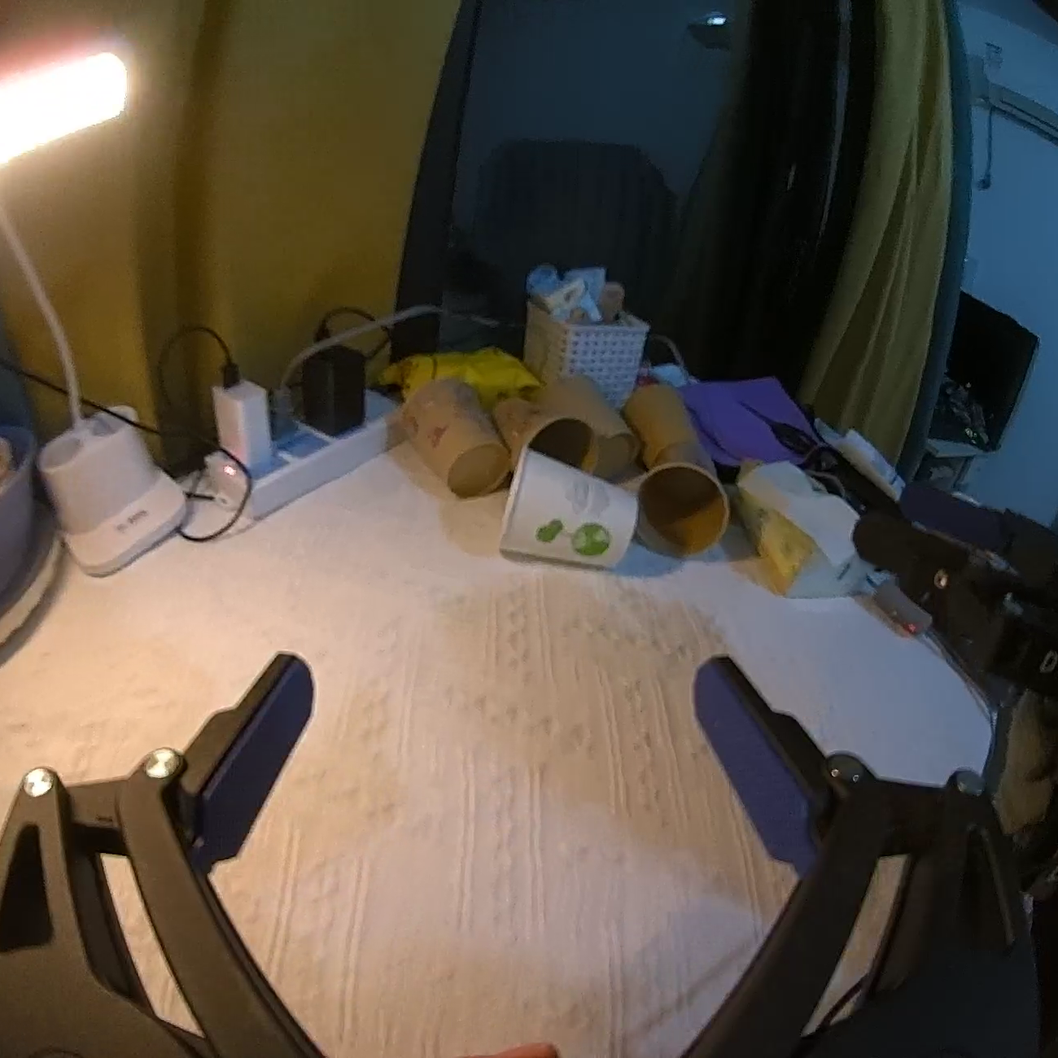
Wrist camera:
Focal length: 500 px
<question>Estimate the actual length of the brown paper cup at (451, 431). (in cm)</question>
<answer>About 10.0 cm, I think.</answer>
